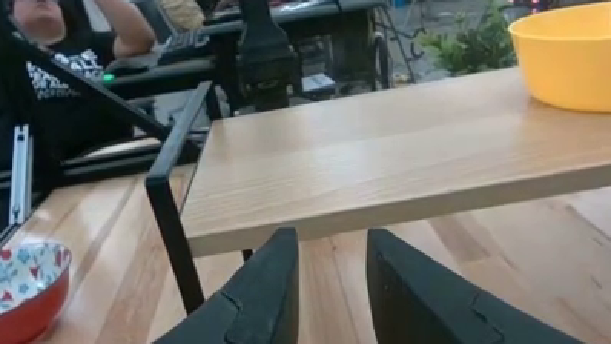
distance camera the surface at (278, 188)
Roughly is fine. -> 0.27 metres.
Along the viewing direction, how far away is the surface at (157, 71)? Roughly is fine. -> 1.21 metres.
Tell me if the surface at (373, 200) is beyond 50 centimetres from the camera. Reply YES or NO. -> NO.
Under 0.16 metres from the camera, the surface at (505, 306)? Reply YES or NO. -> YES.
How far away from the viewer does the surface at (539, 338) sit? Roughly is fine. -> 0.06 metres.
